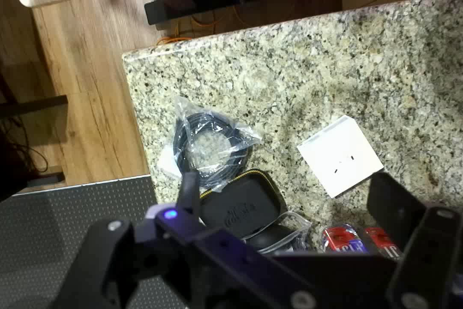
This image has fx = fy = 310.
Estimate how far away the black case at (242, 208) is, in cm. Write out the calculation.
Real size ≈ 9.9 cm
Endpoints: (228, 184), (256, 232)
Size in pixels = √((256 - 228)² + (232 - 184)²) = 56 px
Depth = focal length × real size / size in pixels = 310 × 9.9 / 56 = 54.8 cm
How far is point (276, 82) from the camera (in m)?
0.53
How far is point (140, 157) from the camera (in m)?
1.52
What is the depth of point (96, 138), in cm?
149.9
